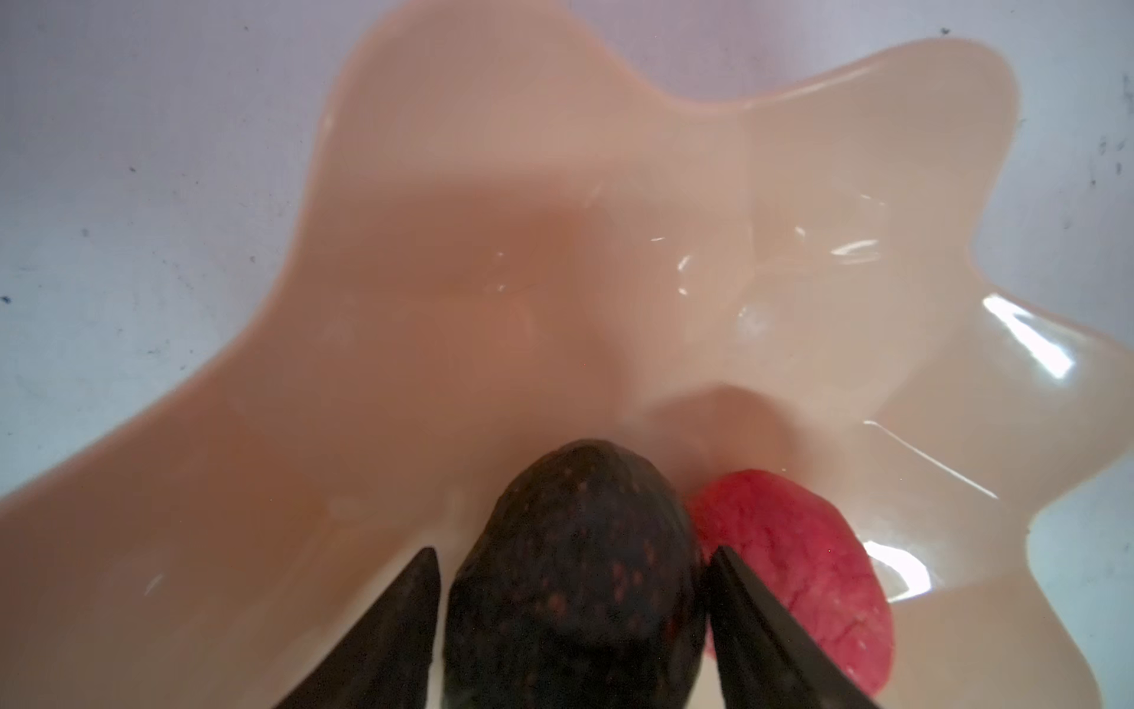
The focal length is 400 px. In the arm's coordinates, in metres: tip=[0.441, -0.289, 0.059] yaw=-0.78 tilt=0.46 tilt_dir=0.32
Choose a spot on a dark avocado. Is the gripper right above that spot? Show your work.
Dark avocado: pixel (576, 604)
Spot straight below the gripper: (566, 578)
Gap right in the picture ≈ -0.003 m
Gap up in the picture ≈ 0.011 m, after correcting for the viewing angle (in raw pixels, the point is below the landing spot)
Picture right, in the arm's axes = (cos(yaw), sin(yaw)) = (cos(-0.78), sin(-0.78)) = (0.711, -0.703)
Picture up, in the arm's axes = (-sin(yaw), cos(yaw)) = (0.703, 0.711)
Move = gap right × picture right + gap up × picture up = -0.003 × (0.711, -0.703) + 0.011 × (0.703, 0.711) = (0.006, 0.010) m
New position = tip + move = (0.441, -0.289) + (0.006, 0.010) = (0.447, -0.279) m
Distance to move = √(0.006² + 0.010²) = 0.012 m
Lined up (within 0.02 m)? 0.012 < 0.02, so yes
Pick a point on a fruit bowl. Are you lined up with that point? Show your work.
Fruit bowl: pixel (746, 257)
Spot straight below the gripper: (566, 578)
Gap right in the picture ≈ 0.048 m
Gap up in the picture ≈ 0.073 m
Picture right, in the arm's axes = (cos(yaw), sin(yaw)) = (cos(-0.78), sin(-0.78)) = (0.711, -0.703)
Picture up, in the arm's axes = (-sin(yaw), cos(yaw)) = (0.703, 0.711)
Move = gap right × picture right + gap up × picture up = 0.048 × (0.711, -0.703) + 0.073 × (0.703, 0.711) = (0.085, 0.018) m
New position = tip + move = (0.441, -0.289) + (0.085, 0.018) = (0.526, -0.271) m
Distance to move = √(0.085² + 0.018²) = 0.087 m
Lined up (within 0.02 m)? 0.087 ≥ 0.02, so no
